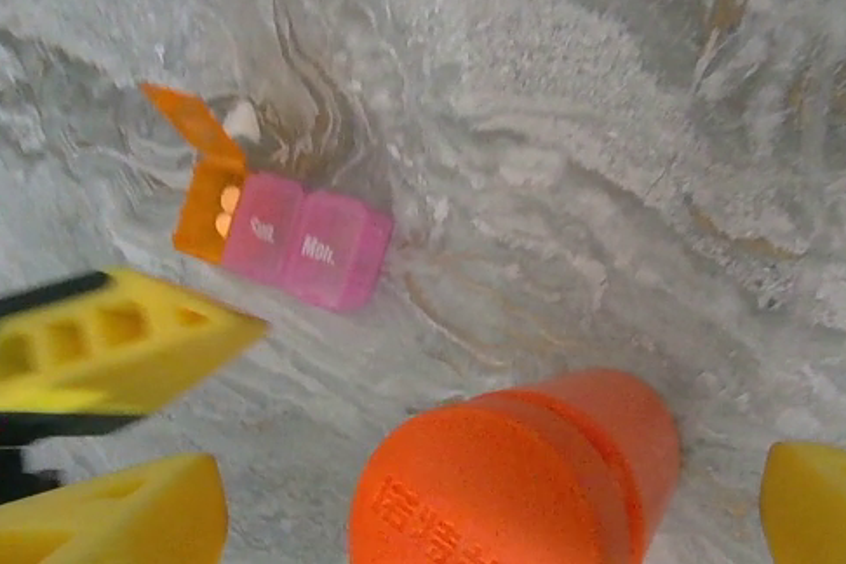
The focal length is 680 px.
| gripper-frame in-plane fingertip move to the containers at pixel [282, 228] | left: 7.5 cm, down: 3.7 cm |
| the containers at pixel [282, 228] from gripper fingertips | 17.8 cm |
